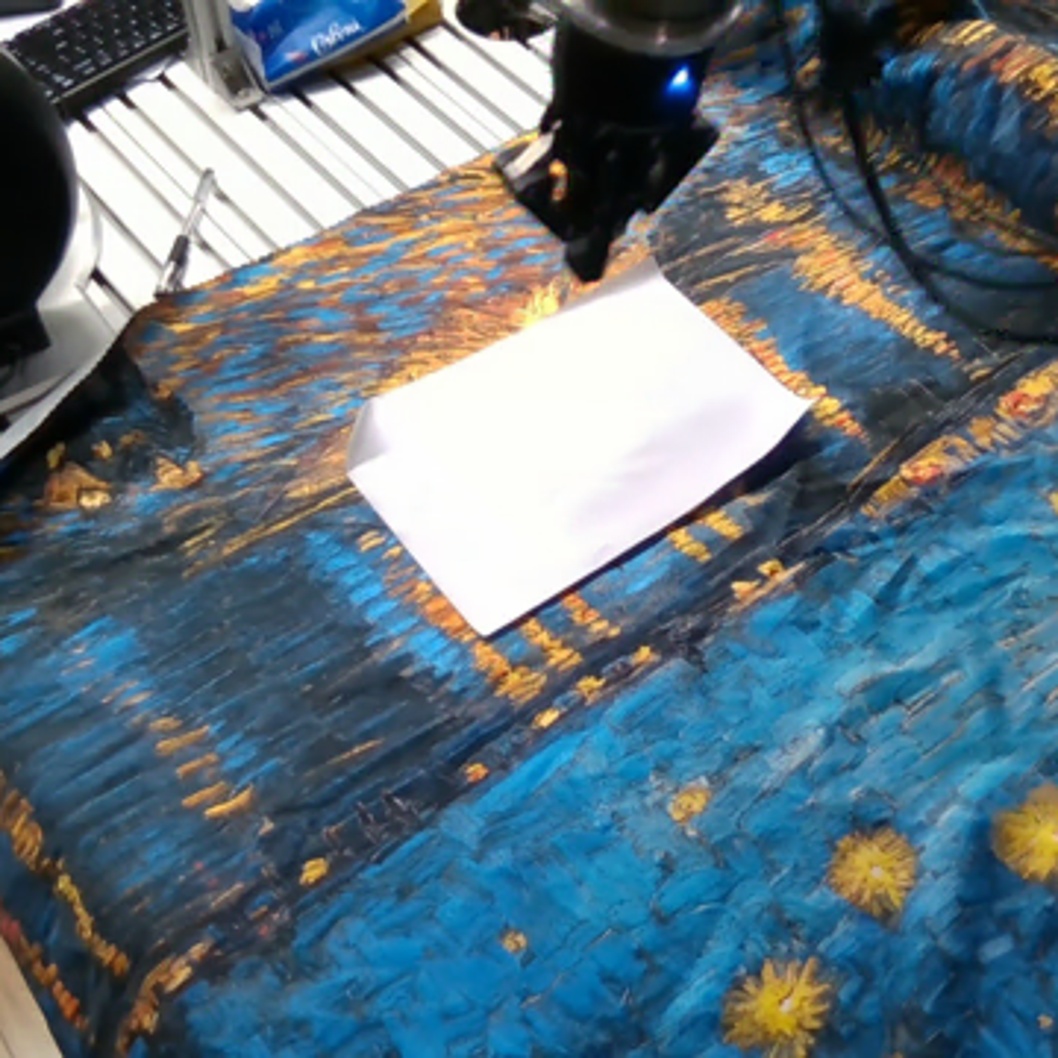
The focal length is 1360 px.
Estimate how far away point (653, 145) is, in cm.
67.0
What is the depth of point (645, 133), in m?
0.668
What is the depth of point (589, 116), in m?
0.628
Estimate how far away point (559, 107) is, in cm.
63.6
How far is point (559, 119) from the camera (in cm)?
64.0
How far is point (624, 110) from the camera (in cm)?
62.0
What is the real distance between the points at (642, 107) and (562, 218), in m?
0.086
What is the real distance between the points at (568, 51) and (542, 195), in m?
0.074
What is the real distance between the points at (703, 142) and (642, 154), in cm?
4.6
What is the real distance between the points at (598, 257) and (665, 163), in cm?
6.2
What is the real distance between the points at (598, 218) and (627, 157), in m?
0.038
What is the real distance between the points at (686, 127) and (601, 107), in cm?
8.8
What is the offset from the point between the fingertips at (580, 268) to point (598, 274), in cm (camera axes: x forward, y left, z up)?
-0.7, -1.0, -0.5
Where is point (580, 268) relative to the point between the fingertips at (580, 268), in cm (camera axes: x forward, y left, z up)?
-1.3, 0.0, -0.3
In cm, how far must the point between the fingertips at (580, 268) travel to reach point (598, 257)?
2.2
